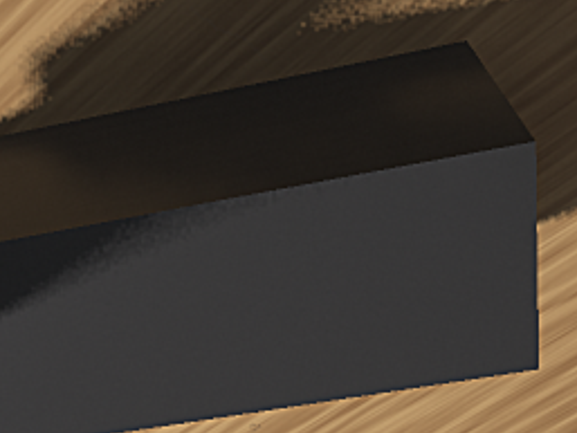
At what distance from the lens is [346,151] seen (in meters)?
0.12

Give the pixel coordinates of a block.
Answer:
(230,252)

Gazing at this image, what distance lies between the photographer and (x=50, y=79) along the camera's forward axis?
138 mm

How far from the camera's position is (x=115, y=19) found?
0.13 meters

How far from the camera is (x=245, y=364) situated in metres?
0.13

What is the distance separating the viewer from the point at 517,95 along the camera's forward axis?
14.9 centimetres
